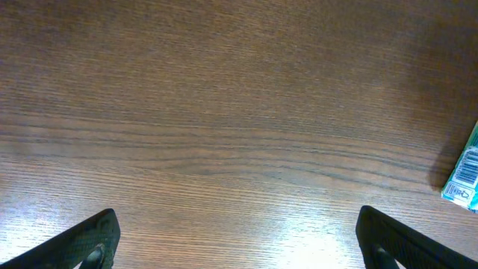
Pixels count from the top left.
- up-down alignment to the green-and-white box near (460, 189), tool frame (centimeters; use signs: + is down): 5.7
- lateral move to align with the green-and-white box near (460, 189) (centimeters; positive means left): -18.6
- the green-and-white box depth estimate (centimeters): 20.1
